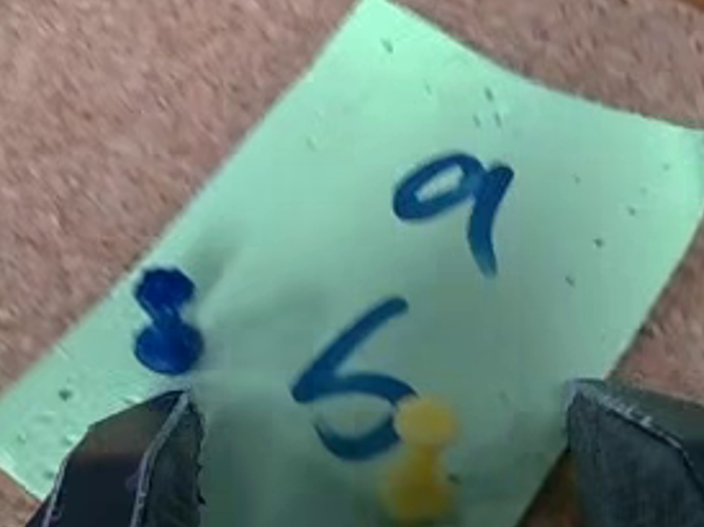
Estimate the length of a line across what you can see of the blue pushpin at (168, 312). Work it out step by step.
True size ≈ 1.1 cm
Opposite edges: (168, 268), (168, 374)
Size in the image = 374 - 268 = 106 px
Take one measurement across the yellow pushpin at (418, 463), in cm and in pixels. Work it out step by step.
True size ≈ 1.4 cm
Opposite edges: (416, 526), (421, 397)
Size in the image = √((421 - 416)² + (526 - 397)²) = 129 px
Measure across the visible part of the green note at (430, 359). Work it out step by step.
True size ≈ 5.1 cm
Opposite edges: (192, 200), (562, 447)
Size in the image = √((562 - 192)² + (447 - 200)²) = 445 px
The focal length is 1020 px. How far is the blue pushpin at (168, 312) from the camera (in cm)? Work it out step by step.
Distance from the camera = focal length × true size / size in the image = 1020 × 1.1 / 106 = 10.6 cm
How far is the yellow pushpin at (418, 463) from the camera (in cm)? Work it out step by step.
Distance from the camera = focal length × true size / size in the image = 1020 × 1.4 / 129 = 11.1 cm
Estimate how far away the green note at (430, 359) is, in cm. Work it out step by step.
Distance from the camera = focal length × true size / size in the image = 1020 × 5.1 / 445 = 11.7 cm
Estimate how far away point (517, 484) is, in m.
0.101
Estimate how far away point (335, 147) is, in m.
0.124
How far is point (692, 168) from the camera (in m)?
0.118
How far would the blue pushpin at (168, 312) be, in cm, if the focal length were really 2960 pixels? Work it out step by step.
Distance from the camera = focal length × true size / size in the image = 2960 × 1.1 / 106 = 30.7 cm
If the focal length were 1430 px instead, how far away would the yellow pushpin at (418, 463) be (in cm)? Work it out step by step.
Distance from the camera = focal length × true size / size in the image = 1430 × 1.4 / 129 = 15.5 cm
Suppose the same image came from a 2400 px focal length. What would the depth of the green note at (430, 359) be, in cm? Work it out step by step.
Distance from the camera = focal length × true size / size in the image = 2400 × 5.1 / 445 = 27.5 cm
